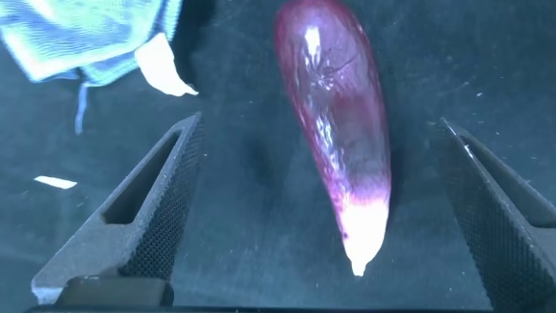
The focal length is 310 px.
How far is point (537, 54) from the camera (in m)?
0.163
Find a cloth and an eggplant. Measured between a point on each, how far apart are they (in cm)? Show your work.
Cloth: at (78, 14), depth ≈ 13.7 cm
Eggplant: at (323, 51), depth ≈ 12.8 cm
Difference across the image ≈ 11.0 cm
Depth difference = 13.7 - 12.8 = 0.9 cm
Distance = sqrt(difference across the image^2 + depth difference^2) = sqrt(11.0^2 + 0.9^2) = 11.0 cm
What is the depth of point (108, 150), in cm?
18.0
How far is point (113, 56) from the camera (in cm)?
14.6
